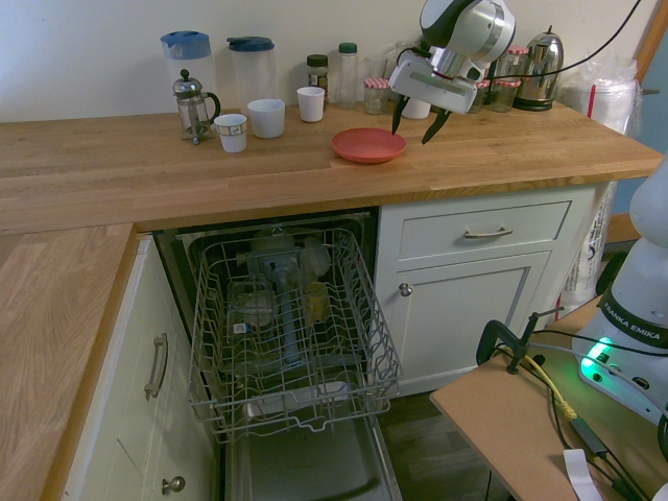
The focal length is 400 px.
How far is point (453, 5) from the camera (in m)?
0.676
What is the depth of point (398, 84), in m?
0.889
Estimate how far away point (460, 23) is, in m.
0.704
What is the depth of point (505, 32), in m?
0.731
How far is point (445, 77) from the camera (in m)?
0.875
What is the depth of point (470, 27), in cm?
71.3
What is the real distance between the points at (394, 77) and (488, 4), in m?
0.229
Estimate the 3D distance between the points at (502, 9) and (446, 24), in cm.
11.9
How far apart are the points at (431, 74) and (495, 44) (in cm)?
16.4
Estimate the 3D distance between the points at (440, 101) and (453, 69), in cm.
8.2
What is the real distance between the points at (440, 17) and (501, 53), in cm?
14.7
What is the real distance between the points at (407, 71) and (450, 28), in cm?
17.0
